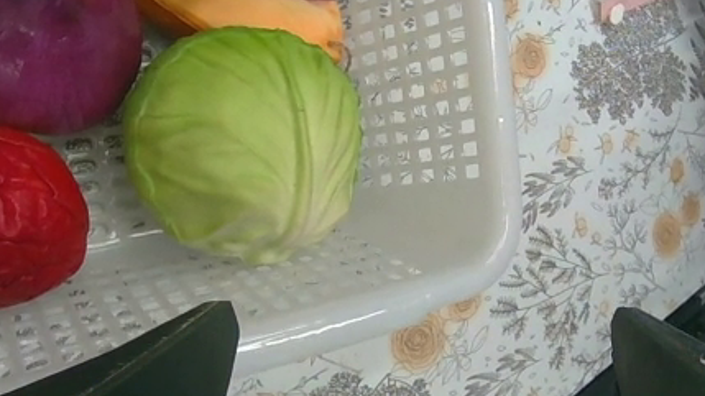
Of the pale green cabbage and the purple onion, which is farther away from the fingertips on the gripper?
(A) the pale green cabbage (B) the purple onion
(B)
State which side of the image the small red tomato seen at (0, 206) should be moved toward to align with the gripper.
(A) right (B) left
(A)
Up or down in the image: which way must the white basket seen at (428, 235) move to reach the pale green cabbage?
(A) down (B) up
(B)
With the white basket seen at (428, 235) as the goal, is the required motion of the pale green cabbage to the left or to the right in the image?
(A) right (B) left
(A)
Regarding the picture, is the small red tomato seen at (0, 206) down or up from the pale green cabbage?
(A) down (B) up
(A)
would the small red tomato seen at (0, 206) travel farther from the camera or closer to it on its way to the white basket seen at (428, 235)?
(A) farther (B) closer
(A)
